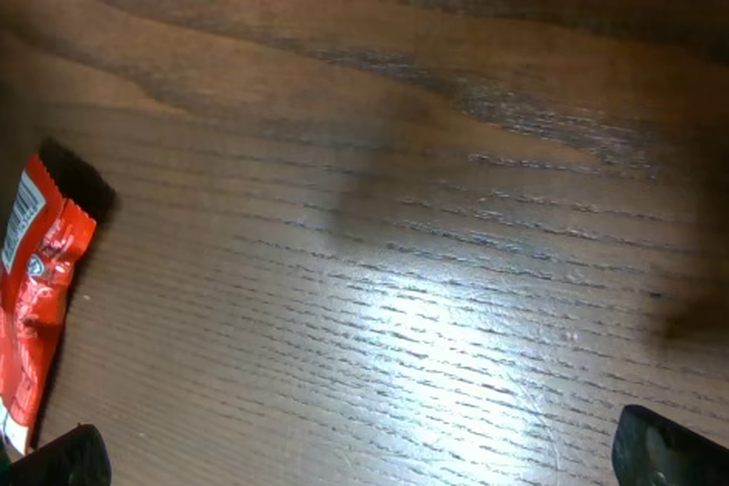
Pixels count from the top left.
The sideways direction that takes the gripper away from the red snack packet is right.
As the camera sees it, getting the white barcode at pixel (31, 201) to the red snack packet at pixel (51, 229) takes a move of 0.009 m to the right, 0.009 m down and 0.004 m back.
